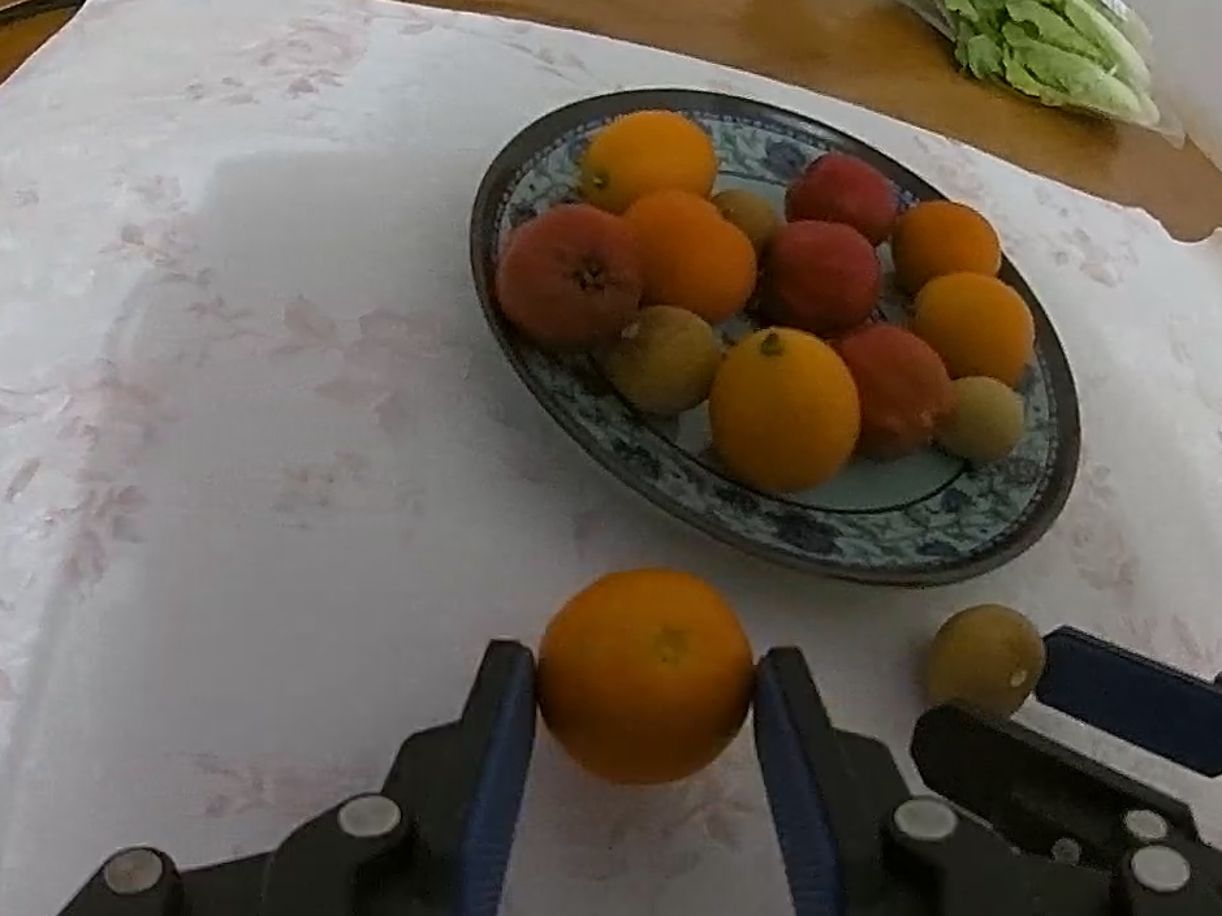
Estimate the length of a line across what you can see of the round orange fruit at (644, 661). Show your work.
Physical size: about 3.3 cm
Endpoints: (644, 570), (644, 782)
Apparent size = 782 - 570 = 212 px
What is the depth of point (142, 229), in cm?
17.6
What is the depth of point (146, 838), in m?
0.106
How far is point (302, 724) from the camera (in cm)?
12.7
